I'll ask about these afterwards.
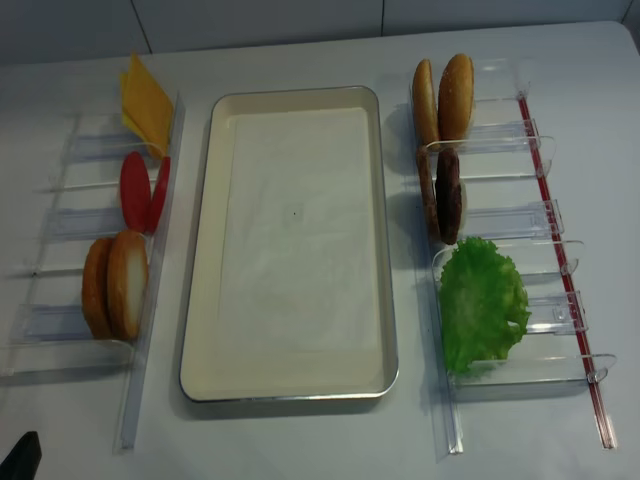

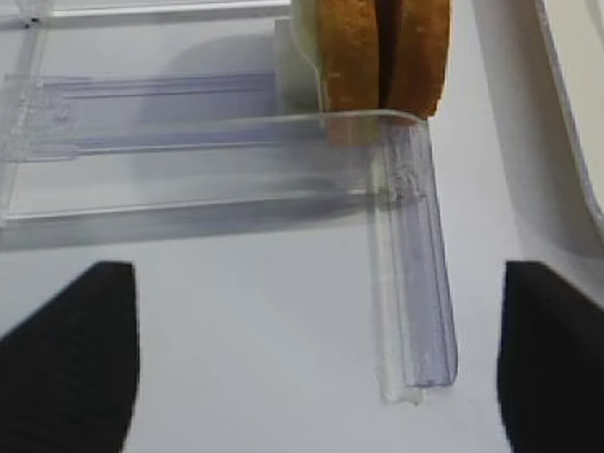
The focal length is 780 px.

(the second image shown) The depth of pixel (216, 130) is 336 millimetres.
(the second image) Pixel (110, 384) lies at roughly 109 millimetres from the camera.
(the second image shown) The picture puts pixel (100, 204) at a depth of 324 millimetres.
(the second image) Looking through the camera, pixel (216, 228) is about 315 millimetres away.
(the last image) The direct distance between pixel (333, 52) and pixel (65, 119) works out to 147 millimetres.
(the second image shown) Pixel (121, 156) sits 334 millimetres from the camera.
